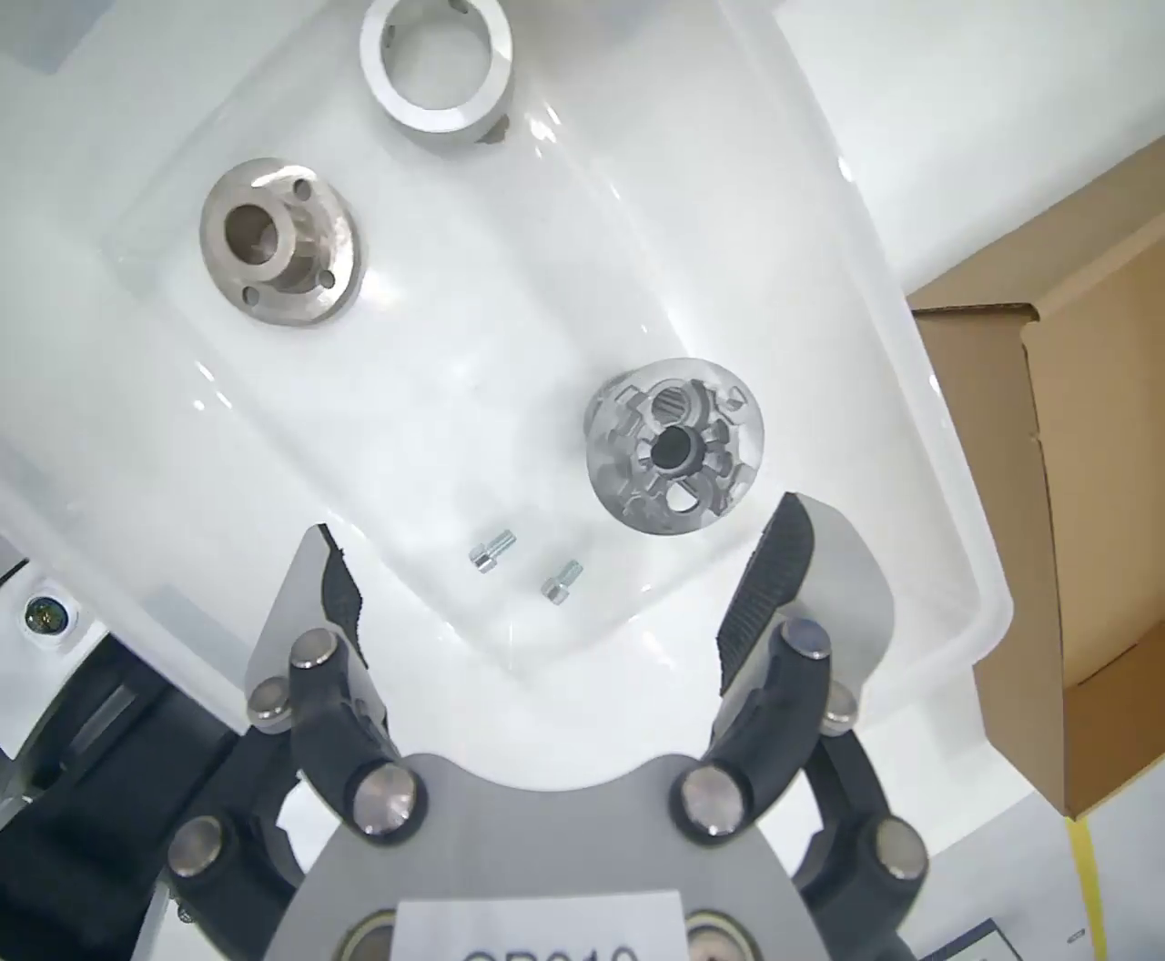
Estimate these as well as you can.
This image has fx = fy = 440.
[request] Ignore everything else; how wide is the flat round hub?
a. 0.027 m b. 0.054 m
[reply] b. 0.054 m
